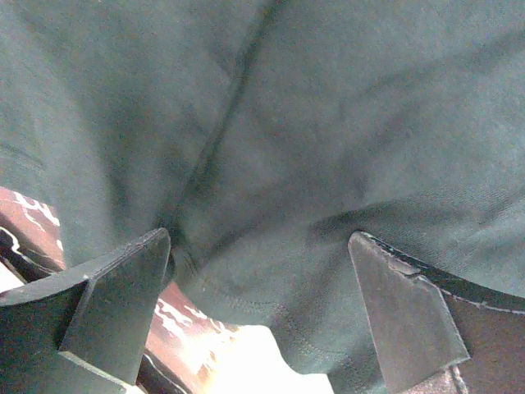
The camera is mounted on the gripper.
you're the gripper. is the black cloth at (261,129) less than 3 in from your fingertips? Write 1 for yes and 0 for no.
1
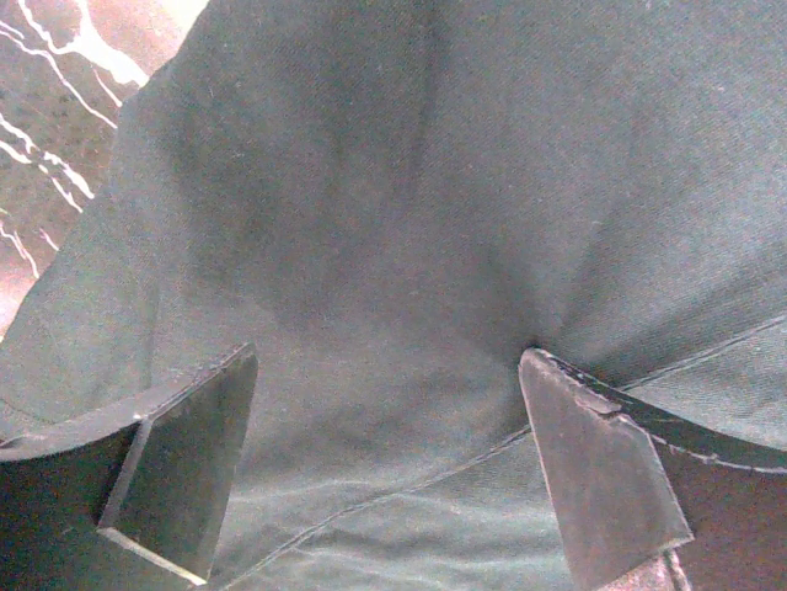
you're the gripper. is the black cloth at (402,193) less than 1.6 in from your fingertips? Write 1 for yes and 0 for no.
0
